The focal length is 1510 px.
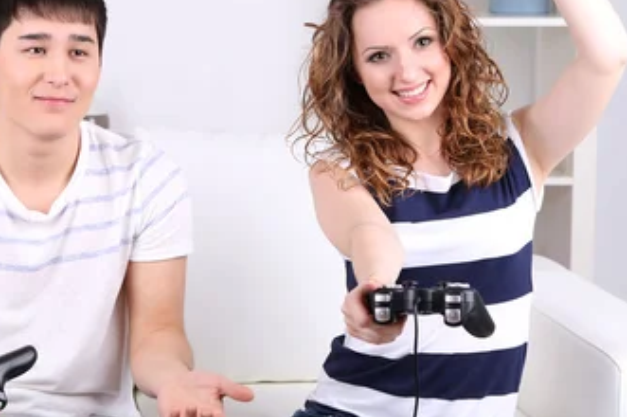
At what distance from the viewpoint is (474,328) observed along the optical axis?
1559mm

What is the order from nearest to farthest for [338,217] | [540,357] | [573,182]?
[338,217], [540,357], [573,182]

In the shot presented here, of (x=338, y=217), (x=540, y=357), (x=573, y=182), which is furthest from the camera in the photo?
(x=573, y=182)

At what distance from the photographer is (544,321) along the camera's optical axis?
236 centimetres

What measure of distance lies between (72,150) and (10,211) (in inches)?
4.7

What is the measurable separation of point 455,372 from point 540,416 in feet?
1.41

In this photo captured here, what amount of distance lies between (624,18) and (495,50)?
33 centimetres

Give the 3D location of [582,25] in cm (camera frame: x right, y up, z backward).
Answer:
(34, 23, -195)

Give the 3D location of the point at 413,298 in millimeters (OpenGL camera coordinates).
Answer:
(101, -90, -1526)

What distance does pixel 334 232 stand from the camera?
196 centimetres

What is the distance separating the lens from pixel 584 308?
2.36 metres

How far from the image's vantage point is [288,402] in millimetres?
2393

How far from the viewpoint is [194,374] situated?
1794 millimetres

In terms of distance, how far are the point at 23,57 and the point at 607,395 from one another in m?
0.94

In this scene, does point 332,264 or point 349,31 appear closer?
point 349,31

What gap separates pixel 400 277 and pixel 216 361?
0.58 meters

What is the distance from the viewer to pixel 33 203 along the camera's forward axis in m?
2.01

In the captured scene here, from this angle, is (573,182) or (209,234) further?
(573,182)

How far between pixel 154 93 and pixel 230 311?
1.23 m

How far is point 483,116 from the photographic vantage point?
2.04 m

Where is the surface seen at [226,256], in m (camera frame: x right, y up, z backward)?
(-0.14, -0.08, -2.45)

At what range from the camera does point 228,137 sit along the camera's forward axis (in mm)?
2535

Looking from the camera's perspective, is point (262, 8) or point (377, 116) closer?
point (377, 116)
